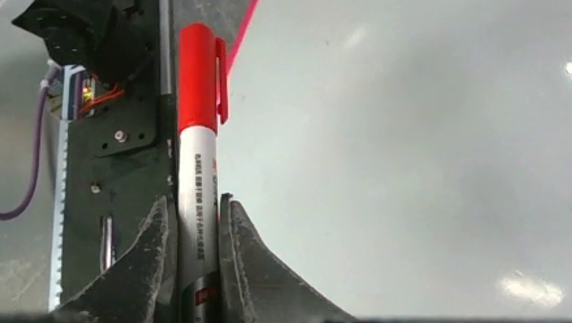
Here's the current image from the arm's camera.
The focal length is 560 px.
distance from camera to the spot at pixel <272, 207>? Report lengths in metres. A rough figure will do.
0.37
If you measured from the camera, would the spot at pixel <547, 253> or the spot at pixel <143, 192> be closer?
spot at pixel <547, 253>
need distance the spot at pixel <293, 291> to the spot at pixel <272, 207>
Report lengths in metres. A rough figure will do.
0.29
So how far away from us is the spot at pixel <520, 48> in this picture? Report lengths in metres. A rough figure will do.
0.24
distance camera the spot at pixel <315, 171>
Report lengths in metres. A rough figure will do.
0.33
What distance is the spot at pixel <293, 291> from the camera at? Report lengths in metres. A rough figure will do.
0.08
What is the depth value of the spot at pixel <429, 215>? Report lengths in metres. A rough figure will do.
0.28
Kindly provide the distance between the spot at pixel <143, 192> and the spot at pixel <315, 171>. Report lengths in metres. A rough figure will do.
0.21
